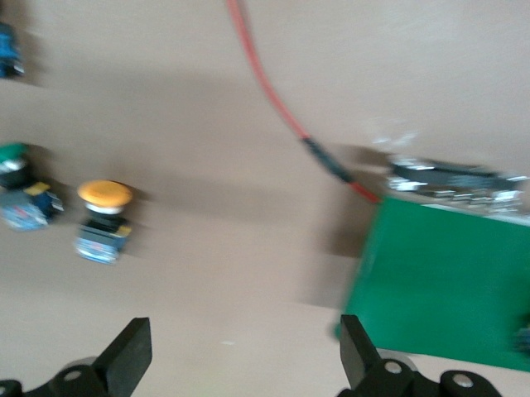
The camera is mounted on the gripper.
How far must the fingertips go to be at the green cap? No need to be exact.
Answer: About 28 centimeters.
In the approach direction, what's the distance between the fingertips and the yellow-capped button at (102, 193)? No need to be exact.
Answer: Something like 14 centimeters.
To get the tool pointing straight at the yellow-capped button at (102, 193), which way do I go and by how much? No need to be exact.
Answer: The offset is 14 centimeters to the left and 6 centimeters up.
